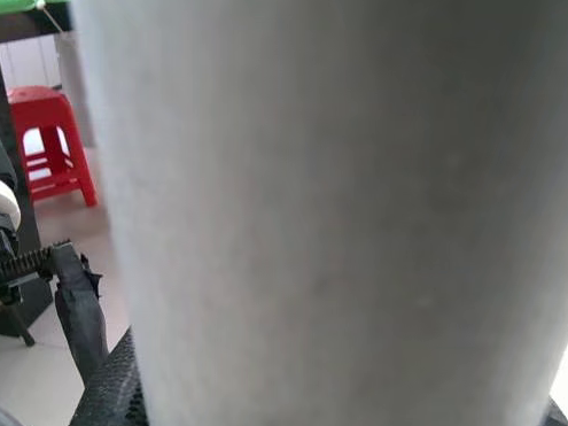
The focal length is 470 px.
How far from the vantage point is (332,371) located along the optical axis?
0.168 feet

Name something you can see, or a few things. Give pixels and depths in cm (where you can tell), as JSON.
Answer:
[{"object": "leg", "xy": [345, 219], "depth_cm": 4.5}, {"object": "red stool", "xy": [48, 140]}]

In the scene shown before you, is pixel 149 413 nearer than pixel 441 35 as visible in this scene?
No

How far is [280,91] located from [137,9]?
0.051 ft

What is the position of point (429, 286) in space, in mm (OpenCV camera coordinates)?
(15, 8, 48)

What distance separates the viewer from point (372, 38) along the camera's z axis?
0.131 feet

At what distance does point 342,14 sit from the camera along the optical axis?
39mm

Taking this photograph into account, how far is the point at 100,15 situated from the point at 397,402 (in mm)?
52

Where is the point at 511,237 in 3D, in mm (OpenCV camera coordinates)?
(23, 2, 48)

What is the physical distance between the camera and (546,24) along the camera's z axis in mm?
41

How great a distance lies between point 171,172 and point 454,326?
0.111 ft

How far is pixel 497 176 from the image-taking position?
45 mm

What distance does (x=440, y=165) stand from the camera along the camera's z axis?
44 mm

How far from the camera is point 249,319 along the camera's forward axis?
5.0 cm

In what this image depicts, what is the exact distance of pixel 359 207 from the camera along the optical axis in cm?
4.5

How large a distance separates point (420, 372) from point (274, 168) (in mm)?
28

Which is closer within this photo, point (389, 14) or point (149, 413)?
point (389, 14)
